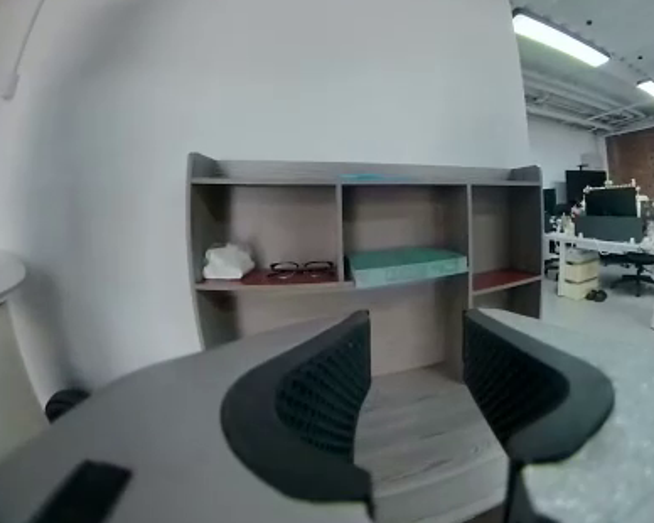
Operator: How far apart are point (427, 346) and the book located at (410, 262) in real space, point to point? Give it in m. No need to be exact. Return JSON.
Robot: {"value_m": 0.36}
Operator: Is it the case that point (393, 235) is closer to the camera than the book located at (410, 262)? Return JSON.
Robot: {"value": false}
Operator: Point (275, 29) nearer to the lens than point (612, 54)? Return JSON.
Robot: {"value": true}
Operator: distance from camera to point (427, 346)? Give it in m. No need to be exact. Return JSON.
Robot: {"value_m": 0.74}
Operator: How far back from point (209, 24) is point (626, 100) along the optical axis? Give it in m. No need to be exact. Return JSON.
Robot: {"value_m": 1.09}
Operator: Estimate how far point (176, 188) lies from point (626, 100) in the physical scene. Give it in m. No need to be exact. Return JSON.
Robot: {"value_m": 5.56}
